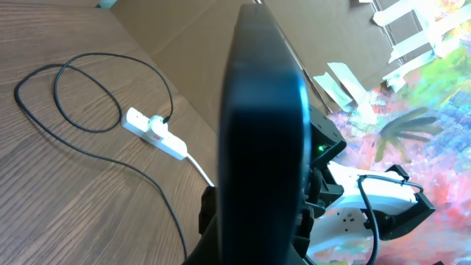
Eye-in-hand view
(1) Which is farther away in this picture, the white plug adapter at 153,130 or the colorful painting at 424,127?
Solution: colorful painting
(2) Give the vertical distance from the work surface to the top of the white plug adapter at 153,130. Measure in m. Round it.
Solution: 0.06
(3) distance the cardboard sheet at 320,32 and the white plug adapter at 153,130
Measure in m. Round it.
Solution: 0.66
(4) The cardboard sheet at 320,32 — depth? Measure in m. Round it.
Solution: 0.84
